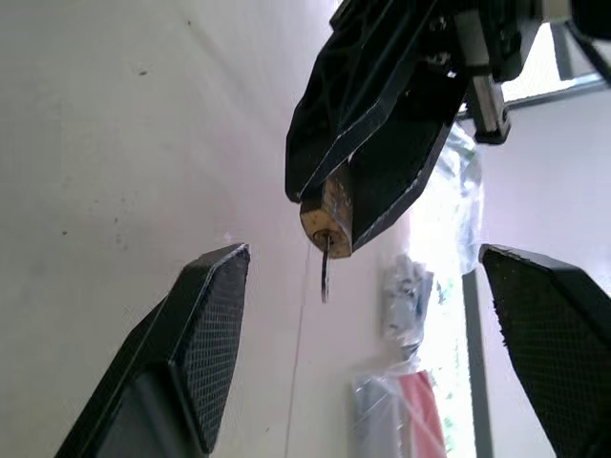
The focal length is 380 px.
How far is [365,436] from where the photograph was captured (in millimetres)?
319

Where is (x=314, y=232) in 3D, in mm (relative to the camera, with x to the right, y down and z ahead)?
(4, 1, 106)

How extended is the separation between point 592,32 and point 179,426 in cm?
14.9

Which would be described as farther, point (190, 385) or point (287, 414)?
point (287, 414)

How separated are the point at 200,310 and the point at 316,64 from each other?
0.068 metres

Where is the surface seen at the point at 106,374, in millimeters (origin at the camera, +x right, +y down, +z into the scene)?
(-30, 23, 58)

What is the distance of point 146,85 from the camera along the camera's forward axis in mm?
185

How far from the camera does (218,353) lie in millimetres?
73

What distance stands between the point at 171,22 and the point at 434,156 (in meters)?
0.170

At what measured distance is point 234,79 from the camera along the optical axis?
0.257 m

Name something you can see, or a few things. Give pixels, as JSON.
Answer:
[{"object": "key", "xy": [325, 272]}]

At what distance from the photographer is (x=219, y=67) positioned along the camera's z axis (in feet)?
0.797

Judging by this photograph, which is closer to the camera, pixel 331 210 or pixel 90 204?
pixel 331 210

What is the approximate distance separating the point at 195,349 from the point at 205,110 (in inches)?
7.45

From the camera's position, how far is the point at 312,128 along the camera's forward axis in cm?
9.5

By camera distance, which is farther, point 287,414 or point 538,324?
point 287,414

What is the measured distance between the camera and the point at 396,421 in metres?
0.330

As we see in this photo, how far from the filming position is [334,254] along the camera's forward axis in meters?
0.112
